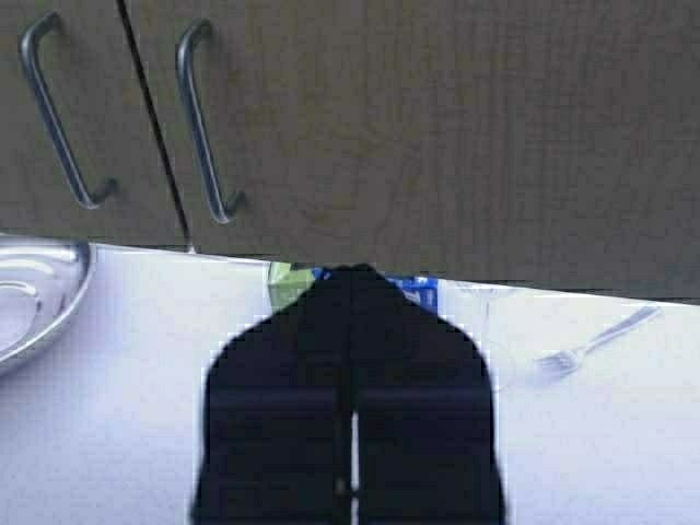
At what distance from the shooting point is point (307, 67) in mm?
307

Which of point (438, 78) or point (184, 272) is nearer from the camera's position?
point (438, 78)

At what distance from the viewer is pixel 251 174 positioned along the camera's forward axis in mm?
352

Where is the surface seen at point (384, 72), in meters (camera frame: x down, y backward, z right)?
(-0.074, -0.303, 0.002)

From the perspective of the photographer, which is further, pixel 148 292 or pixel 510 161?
pixel 148 292

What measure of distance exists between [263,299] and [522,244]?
0.46m

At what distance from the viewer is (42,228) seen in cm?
40.7

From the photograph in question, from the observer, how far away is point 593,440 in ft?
2.03

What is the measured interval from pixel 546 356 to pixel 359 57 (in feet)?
1.53

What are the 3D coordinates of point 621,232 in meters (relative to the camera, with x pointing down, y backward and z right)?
(-0.005, -0.334, 0.115)

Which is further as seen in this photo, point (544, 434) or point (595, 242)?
point (544, 434)

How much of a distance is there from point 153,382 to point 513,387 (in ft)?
1.14

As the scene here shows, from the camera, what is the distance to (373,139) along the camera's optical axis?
12.74 inches

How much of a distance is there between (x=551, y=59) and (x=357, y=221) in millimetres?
126

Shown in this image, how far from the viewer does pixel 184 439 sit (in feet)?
2.09

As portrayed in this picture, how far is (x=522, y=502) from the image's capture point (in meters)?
0.58

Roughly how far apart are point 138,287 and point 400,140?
54.4cm

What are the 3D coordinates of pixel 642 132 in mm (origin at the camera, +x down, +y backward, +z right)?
(-48, -302, 113)

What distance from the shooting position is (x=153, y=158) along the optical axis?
1.179 feet

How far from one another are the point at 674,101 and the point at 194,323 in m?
0.57

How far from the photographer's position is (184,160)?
356mm
